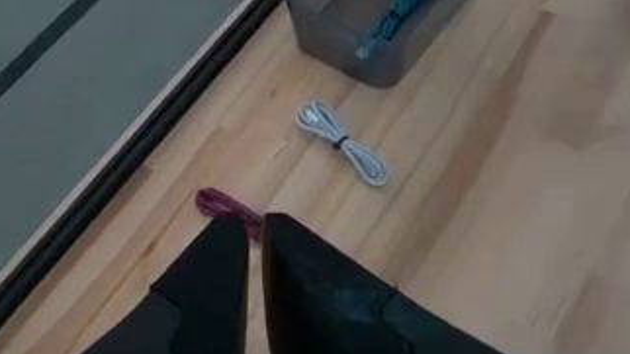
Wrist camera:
Question: From the camera's viewpoint, is the spot at pixel column 94, row 16 closer in than the spot at pixel column 171, row 118?
Answer: No

Question: Compute the depth of the spot at pixel column 247, row 128 in camera coordinates. Report lengths in m. Roughly is fine.
Answer: 0.64 m

Question: So is the spot at pixel column 474, row 38 further from the camera than 0.48 m, would you say?
Answer: Yes

Question: Distance, the spot at pixel column 497, row 92 to the spot at pixel column 562, row 98 in m? Roughly is fine.
Answer: 0.06 m

Question: How much is the distance from the spot at pixel column 171, row 118 to the spot at pixel column 247, row 128 in m? Roughly is fine.
Answer: 0.08 m

Question: How far away from the viewer does the spot at pixel column 497, row 92 sit in m? Roughly is fine.
Answer: 0.65 m

